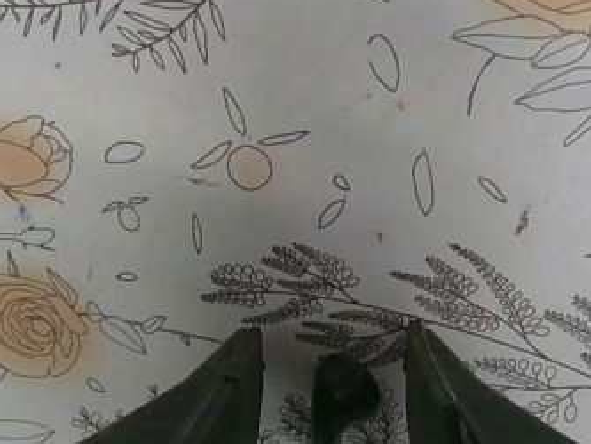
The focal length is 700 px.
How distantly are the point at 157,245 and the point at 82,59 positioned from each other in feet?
0.131

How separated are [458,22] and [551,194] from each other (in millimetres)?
38

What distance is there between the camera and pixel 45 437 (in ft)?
0.558

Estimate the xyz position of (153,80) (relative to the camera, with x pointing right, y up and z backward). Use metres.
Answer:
(-0.027, 0.027, -0.138)

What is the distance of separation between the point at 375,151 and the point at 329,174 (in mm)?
10

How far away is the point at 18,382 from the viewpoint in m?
0.166

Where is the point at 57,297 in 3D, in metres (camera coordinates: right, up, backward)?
(-0.052, -0.017, -0.157)

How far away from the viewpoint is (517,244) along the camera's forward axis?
0.458 ft

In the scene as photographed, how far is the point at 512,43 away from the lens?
5.02 inches

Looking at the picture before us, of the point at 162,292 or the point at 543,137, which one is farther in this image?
the point at 162,292

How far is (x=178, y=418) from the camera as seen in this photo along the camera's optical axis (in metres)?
0.094

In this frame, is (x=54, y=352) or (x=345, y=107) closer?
(x=345, y=107)

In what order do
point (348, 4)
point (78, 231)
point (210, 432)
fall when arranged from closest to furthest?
1. point (210, 432)
2. point (348, 4)
3. point (78, 231)

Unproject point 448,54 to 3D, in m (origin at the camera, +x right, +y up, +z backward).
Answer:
(0.028, 0.031, -0.130)

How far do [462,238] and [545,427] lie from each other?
0.187 feet

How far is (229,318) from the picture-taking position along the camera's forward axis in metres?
0.153

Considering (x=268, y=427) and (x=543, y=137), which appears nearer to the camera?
(x=543, y=137)

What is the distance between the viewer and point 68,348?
0.528 feet

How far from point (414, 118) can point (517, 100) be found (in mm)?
20

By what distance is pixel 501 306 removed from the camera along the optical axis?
0.145 meters

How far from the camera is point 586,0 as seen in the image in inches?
4.86

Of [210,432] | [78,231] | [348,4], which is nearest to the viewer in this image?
[210,432]

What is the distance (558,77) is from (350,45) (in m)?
0.039
